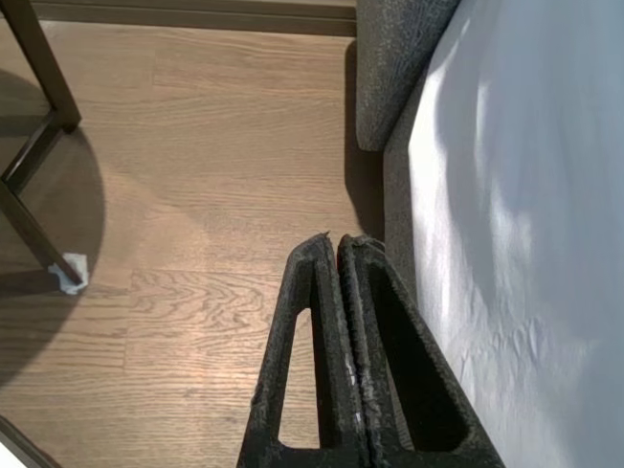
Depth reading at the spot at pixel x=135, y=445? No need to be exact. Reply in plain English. 29 in from the camera.
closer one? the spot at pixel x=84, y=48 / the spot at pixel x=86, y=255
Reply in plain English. That would be the spot at pixel x=86, y=255.
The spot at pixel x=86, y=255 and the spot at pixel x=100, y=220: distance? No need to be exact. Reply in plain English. The distance is about 2 in.
